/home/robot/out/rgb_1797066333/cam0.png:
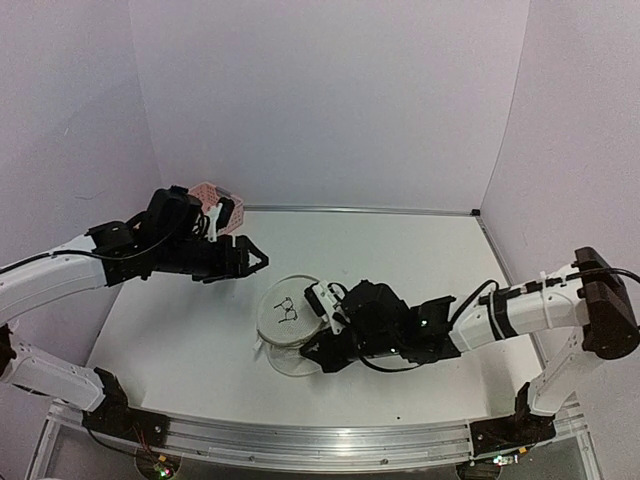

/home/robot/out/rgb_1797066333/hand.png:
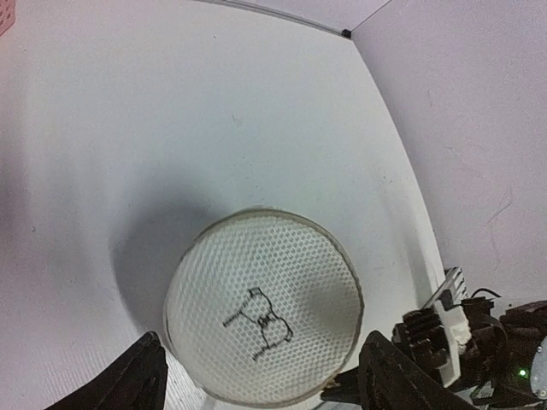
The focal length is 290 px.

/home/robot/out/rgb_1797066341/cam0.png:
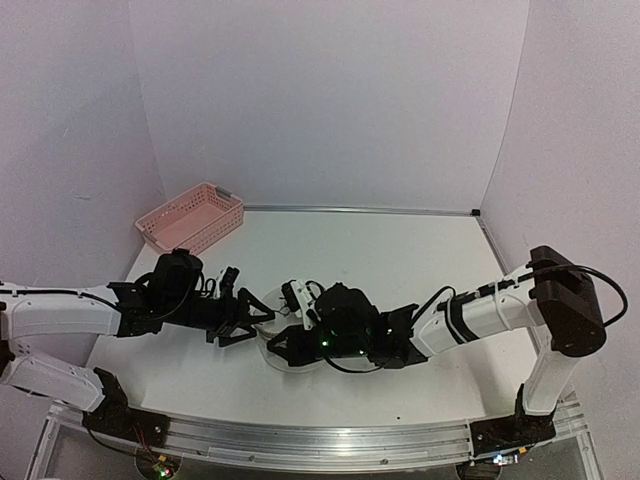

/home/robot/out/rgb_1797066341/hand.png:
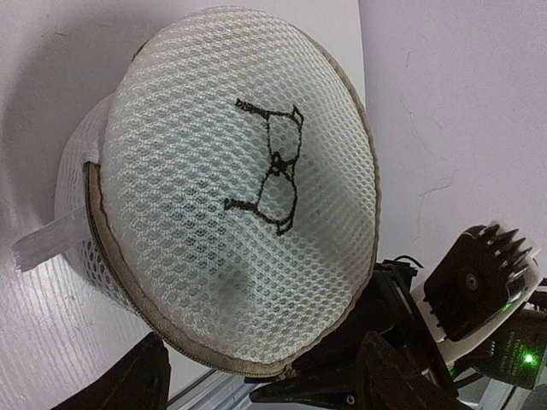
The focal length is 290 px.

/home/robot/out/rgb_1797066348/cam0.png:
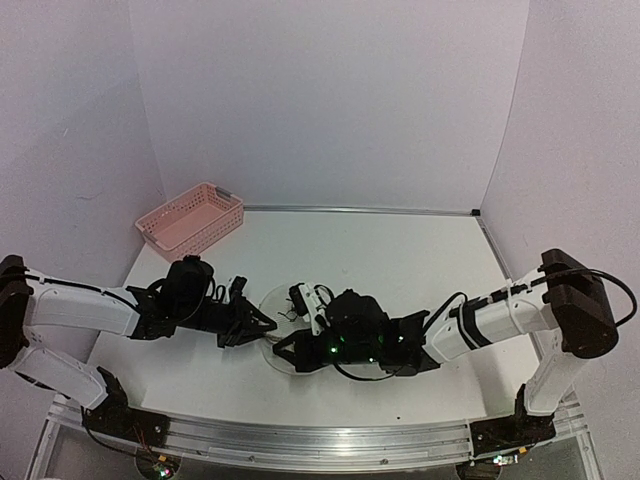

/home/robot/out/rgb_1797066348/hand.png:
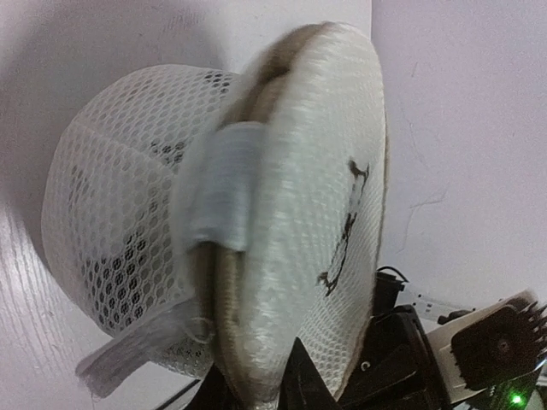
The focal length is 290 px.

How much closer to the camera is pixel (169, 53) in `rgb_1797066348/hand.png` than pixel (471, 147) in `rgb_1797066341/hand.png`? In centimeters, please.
41.4
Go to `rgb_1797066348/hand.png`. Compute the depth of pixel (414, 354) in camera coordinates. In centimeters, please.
13.6
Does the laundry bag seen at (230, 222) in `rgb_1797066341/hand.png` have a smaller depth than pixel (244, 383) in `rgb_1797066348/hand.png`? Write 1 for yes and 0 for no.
0
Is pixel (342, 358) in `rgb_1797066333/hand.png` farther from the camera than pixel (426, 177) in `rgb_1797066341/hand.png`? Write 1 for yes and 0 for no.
0
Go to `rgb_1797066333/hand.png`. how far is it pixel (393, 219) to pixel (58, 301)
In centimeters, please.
57.2
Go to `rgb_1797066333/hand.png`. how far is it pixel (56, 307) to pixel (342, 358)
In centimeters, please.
26.9
